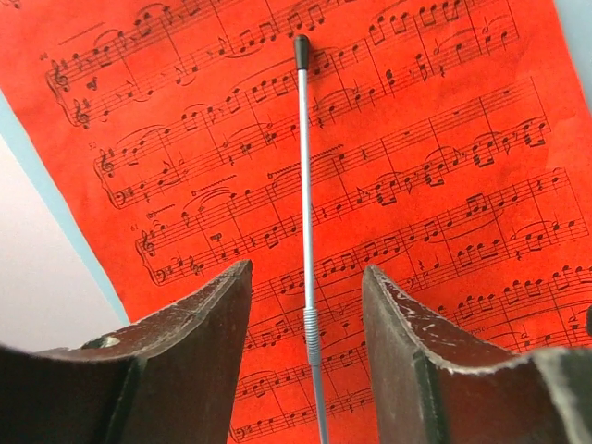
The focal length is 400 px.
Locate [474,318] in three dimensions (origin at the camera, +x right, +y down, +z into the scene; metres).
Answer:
(0.076, 0.041, 0.164)

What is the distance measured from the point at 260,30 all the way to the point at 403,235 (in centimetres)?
10.0

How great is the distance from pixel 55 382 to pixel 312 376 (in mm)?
150

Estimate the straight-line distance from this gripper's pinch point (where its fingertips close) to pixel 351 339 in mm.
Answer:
47

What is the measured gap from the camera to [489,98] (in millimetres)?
147

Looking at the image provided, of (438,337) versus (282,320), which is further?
(282,320)

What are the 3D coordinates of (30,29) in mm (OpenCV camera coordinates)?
(-109, -80, 171)

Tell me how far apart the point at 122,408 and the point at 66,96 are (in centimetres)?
16.1

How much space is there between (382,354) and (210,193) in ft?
0.349

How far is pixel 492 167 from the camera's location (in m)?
0.152

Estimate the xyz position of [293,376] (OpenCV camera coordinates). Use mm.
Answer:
(-1, 71, 184)

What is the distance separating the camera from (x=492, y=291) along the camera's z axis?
0.161 m

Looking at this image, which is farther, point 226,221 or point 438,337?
point 226,221

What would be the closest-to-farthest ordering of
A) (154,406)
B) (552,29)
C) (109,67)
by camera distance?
(154,406) → (552,29) → (109,67)

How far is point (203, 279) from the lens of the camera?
0.599 ft

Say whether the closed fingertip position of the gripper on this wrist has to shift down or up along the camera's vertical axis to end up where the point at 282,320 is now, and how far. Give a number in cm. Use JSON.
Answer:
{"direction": "down", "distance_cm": 2.6}

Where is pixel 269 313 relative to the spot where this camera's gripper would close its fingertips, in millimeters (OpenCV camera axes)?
(-16, 22, 31)

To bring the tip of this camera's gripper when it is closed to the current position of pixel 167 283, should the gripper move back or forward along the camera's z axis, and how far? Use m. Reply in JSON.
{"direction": "forward", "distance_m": 0.037}

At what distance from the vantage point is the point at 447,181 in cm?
15.6

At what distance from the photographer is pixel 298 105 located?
0.161 meters

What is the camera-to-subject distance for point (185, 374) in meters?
0.080

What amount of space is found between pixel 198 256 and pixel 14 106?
10.2 cm

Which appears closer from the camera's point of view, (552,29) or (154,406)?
(154,406)

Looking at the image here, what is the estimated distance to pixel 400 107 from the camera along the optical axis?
0.154 m

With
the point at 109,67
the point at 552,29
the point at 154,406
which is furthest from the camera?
the point at 109,67

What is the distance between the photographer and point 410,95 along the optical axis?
0.500 ft

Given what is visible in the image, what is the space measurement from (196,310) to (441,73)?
123 mm
